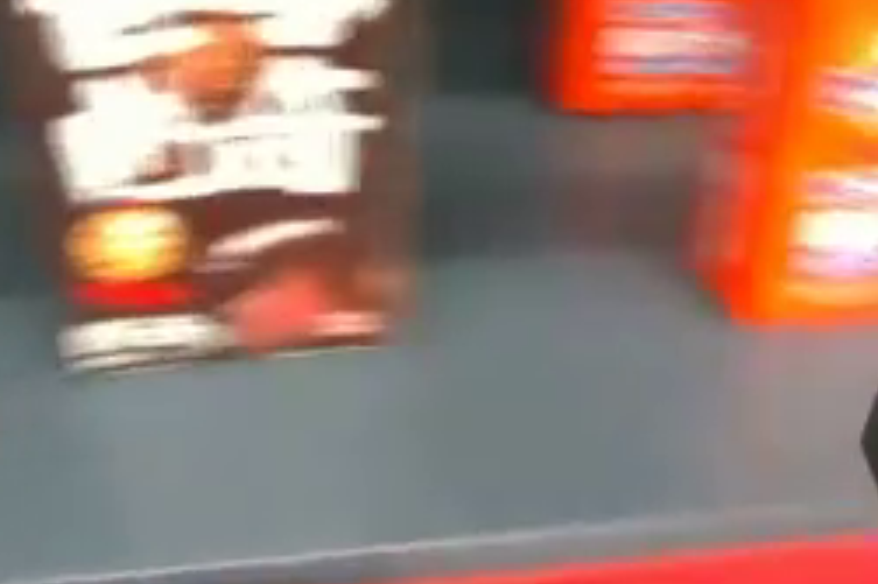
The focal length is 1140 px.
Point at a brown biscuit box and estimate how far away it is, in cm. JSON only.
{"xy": [194, 99], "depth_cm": 29.1}
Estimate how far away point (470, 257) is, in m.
0.38
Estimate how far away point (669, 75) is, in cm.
47.2
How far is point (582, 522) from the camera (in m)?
0.26
